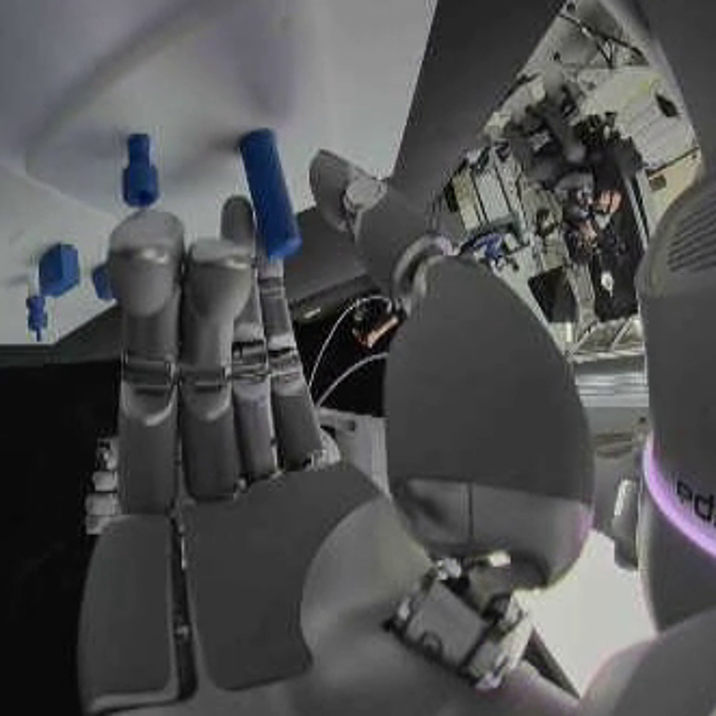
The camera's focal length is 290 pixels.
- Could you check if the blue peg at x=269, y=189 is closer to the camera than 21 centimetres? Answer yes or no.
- yes
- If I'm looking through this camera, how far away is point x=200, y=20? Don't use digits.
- five centimetres
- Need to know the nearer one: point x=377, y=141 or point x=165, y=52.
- point x=165, y=52
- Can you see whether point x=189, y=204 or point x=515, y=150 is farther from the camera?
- point x=515, y=150
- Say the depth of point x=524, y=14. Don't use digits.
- eight centimetres
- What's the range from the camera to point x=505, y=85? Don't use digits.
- fourteen centimetres
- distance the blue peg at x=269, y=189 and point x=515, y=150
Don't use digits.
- two hundred fifty-two centimetres
